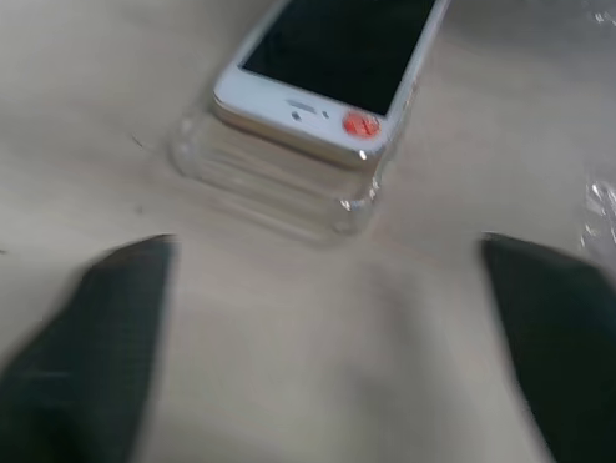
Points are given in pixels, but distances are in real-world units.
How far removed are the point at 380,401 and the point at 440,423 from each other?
12 mm

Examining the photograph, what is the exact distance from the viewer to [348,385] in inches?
4.03

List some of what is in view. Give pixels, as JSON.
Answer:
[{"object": "black screen", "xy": [338, 46]}, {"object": "clear plastic phone case", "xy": [282, 177]}]

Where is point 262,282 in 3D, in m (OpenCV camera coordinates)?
(-0.011, 0.012, 0.114)

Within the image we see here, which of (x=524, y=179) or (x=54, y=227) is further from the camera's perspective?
(x=524, y=179)

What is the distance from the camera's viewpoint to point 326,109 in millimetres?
141

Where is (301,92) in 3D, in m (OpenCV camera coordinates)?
(-0.002, -0.041, 0.144)

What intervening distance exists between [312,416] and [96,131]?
96 mm

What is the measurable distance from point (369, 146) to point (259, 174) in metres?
0.031

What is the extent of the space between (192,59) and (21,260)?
0.089 metres

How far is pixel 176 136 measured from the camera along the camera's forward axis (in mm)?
139

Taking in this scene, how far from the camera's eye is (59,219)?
11.5cm

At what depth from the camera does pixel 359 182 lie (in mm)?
138

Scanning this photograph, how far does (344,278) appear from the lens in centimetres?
11.9

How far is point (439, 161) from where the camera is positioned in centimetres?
15.1

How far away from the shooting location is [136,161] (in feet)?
0.430

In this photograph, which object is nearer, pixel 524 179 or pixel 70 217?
pixel 70 217
